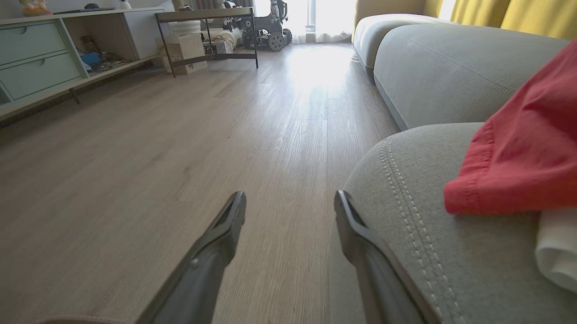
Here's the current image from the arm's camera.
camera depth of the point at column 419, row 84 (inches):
27
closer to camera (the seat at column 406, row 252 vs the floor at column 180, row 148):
seat
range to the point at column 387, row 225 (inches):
7
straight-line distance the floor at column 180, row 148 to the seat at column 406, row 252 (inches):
37
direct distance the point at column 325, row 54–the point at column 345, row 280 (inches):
103
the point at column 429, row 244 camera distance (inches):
6
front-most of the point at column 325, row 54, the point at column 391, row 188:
point at column 391, row 188
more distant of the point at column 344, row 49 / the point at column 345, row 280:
point at column 344, row 49
